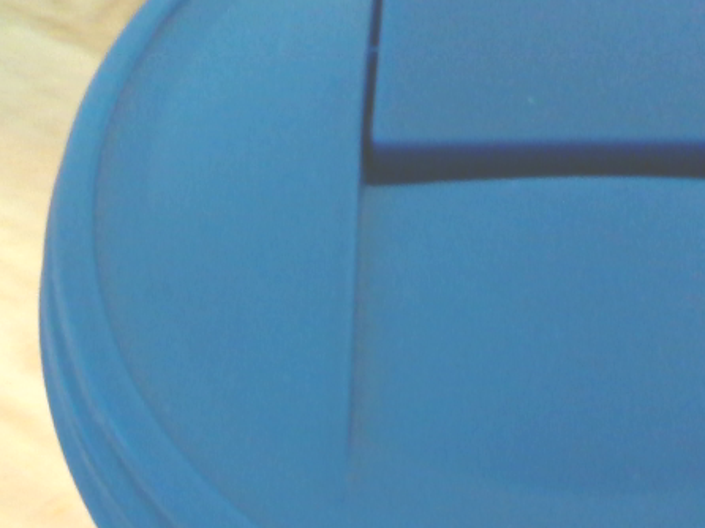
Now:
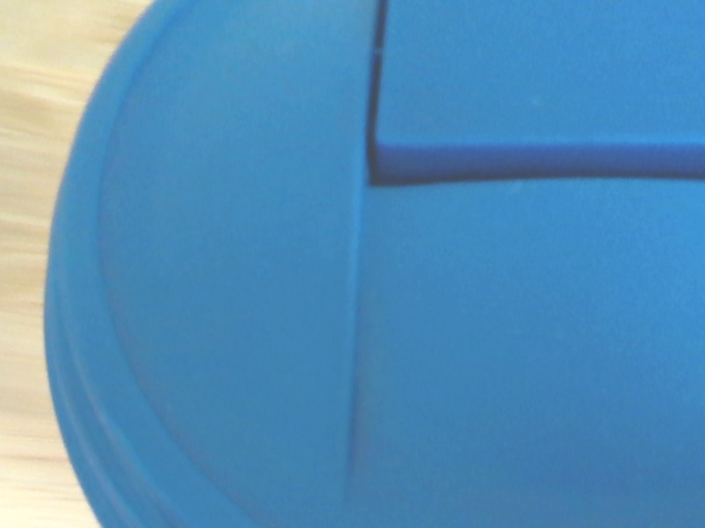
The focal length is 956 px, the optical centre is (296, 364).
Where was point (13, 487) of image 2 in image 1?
out of view
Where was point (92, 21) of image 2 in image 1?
out of view
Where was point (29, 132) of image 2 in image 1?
out of view
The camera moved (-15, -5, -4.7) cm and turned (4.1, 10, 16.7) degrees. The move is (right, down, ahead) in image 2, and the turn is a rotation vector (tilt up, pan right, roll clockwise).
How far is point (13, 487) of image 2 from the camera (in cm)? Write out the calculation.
In image 1: out of view, so can't triangulate
Estimated depth ≈ 41.5 cm
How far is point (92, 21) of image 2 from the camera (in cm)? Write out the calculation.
In image 1: out of view, so can't triangulate
Estimated depth ≈ 50.9 cm
